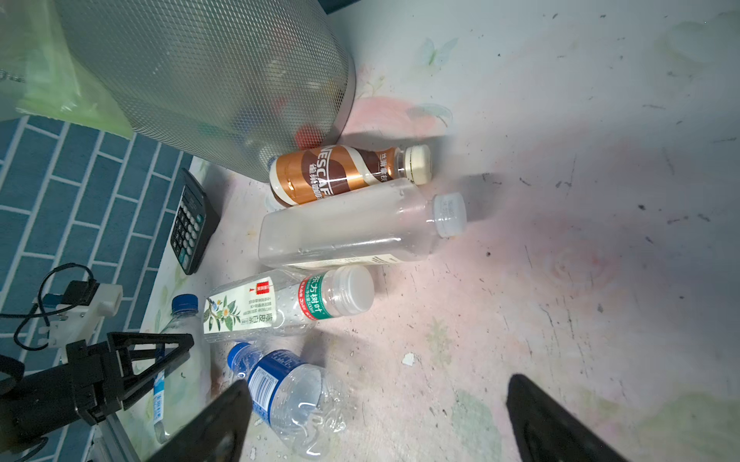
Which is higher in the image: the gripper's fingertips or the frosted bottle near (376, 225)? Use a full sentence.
The frosted bottle near (376, 225) is higher in the image.
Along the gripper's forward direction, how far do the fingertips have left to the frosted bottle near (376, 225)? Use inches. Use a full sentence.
Along the tool axis, the frosted bottle near (376, 225) sits beyond the tool tip by 4.9 inches.
